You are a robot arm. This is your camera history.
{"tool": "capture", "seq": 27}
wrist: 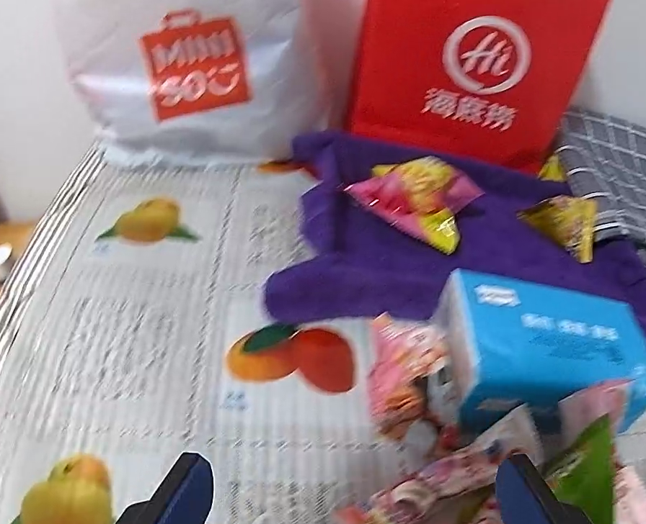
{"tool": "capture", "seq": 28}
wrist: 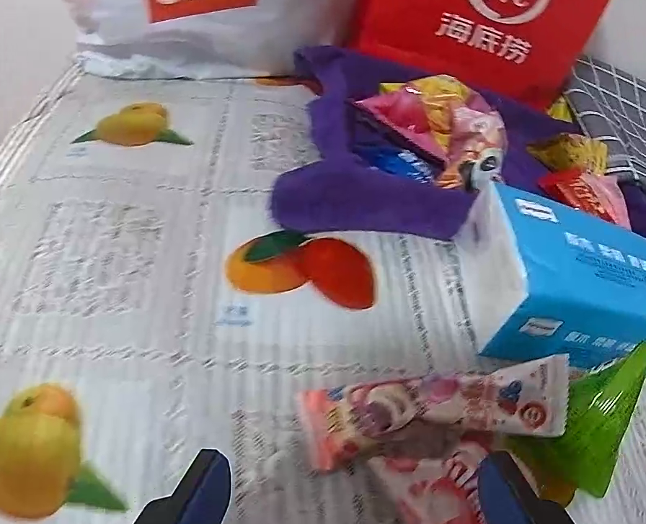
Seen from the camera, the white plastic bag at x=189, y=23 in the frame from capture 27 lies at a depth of 33 cm.
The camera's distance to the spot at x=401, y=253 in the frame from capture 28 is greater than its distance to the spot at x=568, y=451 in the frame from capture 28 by 9 cm.
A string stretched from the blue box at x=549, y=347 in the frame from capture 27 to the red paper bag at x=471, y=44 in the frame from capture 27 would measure 30 cm.
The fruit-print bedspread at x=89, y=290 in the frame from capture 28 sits 21 cm from the camera.
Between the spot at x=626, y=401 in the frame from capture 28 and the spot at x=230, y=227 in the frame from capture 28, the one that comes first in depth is the spot at x=626, y=401 in the frame from capture 28.
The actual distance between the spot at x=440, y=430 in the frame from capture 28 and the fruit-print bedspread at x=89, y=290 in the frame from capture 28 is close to 18 cm.
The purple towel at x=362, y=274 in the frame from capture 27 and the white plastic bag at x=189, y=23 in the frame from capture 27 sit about 26 cm from each other.
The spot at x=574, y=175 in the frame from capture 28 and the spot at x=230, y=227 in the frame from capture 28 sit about 31 cm from each other.
